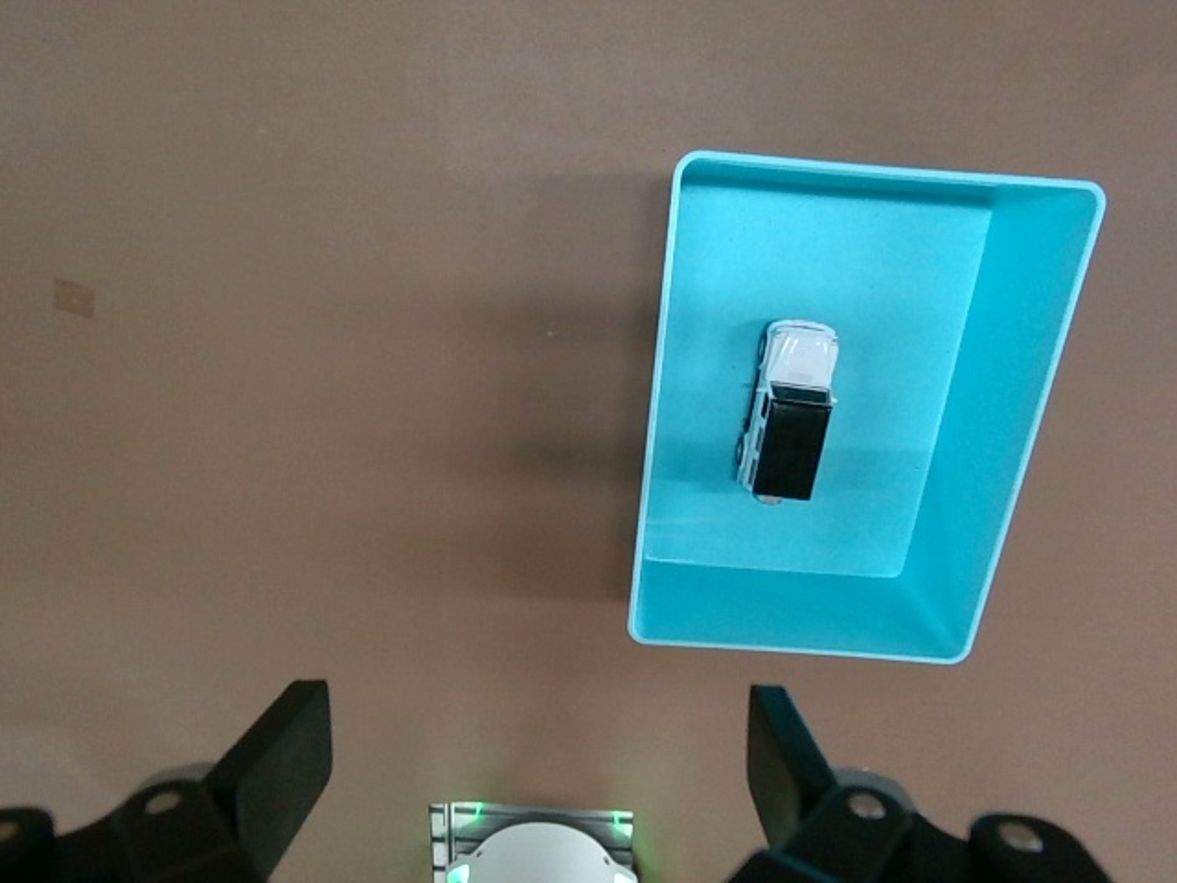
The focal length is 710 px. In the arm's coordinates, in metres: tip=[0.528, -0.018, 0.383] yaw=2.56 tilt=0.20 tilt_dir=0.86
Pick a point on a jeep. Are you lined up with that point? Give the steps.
Jeep: pixel (789, 411)
Spot straight below the gripper: (586, 362)
Gap right in the image ≈ 0.138 m
Gap up in the image ≈ -0.022 m
Image right, in the arm's axes = (cos(yaw), sin(yaw)) = (cos(2.56), sin(2.56)) = (-0.836, 0.549)
Image up, in the arm's axes = (-sin(yaw), cos(yaw)) = (-0.549, -0.836)
Move = gap right × image right + gap up × image up = 0.138 × (-0.836, 0.549) + (-0.022) × (-0.549, -0.836) = (-0.103, 0.094) m
New position = tip + move = (0.528, -0.018) + (-0.103, 0.094) = (0.425, 0.076) m
Length of the move = √((-0.103)² + 0.094²) = 0.139 m
Lined up (within 0.02 m)? 0.139 ≥ 0.02, so no
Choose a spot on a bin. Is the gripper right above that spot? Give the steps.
Bin: pixel (1032, 403)
Spot straight below the gripper: (586, 362)
Gap right in the image ≈ 0.276 m
Gap up in the image ≈ -0.007 m
Image right, in the arm's axes = (cos(yaw), sin(yaw)) = (cos(2.56), sin(2.56)) = (-0.836, 0.549)
Image up, in the arm's axes = (-sin(yaw), cos(yaw)) = (-0.549, -0.836)
Move = gap right × image right + gap up × image up = 0.276 × (-0.836, 0.549) + (-0.007) × (-0.549, -0.836) = (-0.227, 0.157) m
New position = tip + move = (0.528, -0.018) + (-0.227, 0.157) = (0.301, 0.139) m
Length of the move = √((-0.227)² + 0.157²) = 0.276 m
Lined up (within 0.02 m)? 0.276 ≥ 0.02, so no
